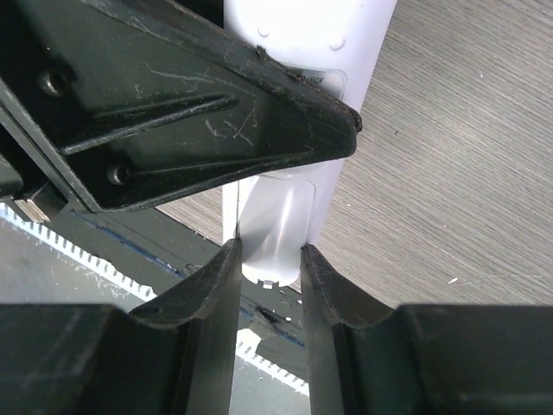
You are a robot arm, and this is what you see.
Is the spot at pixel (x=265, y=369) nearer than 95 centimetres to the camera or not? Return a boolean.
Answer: True
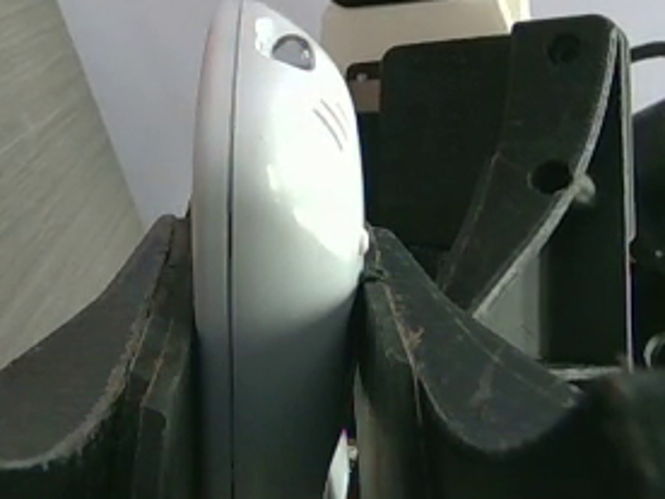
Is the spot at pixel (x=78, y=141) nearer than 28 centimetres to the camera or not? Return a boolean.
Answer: False
